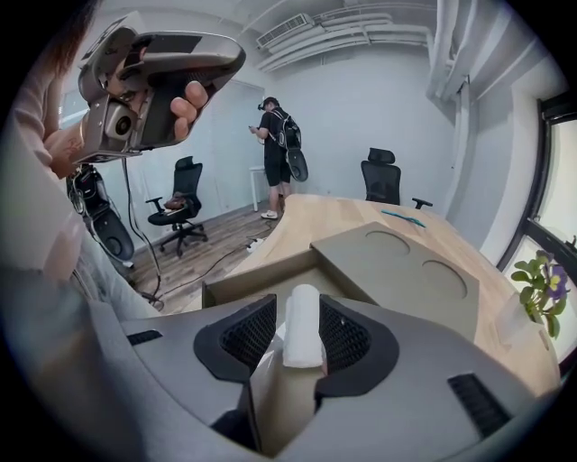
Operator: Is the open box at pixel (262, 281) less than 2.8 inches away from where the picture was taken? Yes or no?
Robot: no
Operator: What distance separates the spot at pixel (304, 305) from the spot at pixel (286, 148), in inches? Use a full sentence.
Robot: The distance from the spot at pixel (304, 305) to the spot at pixel (286, 148) is 69.4 inches.
